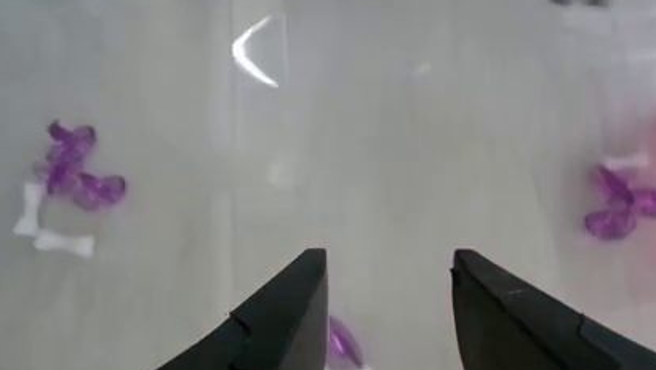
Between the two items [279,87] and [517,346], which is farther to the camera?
[279,87]

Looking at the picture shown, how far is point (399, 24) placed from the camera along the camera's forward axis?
0.912 feet

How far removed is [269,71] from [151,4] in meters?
0.078

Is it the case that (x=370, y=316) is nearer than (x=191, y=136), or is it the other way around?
(x=370, y=316)

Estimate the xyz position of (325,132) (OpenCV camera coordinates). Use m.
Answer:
(-0.001, -0.026, 0.254)

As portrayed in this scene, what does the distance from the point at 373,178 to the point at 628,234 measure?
121 millimetres

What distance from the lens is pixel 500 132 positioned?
254mm

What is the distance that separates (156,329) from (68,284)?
4.4 centimetres

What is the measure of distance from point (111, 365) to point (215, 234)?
67 mm

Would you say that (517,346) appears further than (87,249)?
No

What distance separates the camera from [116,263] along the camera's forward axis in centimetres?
23.0

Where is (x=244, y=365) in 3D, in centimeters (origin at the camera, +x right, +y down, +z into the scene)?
(-1.0, 2.1, 6.2)

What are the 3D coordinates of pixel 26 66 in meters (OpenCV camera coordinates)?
(-0.152, -0.060, 0.269)

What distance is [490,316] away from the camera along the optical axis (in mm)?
84

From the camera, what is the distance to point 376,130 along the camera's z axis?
0.835 ft

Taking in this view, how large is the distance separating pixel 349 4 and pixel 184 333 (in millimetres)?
187

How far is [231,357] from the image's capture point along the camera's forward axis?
6.4cm

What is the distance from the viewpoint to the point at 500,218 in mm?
237

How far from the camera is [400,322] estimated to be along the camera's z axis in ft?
0.722

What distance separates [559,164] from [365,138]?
0.311ft

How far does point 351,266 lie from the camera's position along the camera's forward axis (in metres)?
0.229

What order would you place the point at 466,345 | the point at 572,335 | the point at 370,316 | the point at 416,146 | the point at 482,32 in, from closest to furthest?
1. the point at 572,335
2. the point at 466,345
3. the point at 370,316
4. the point at 416,146
5. the point at 482,32

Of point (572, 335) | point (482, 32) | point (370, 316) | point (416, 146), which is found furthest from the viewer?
point (482, 32)
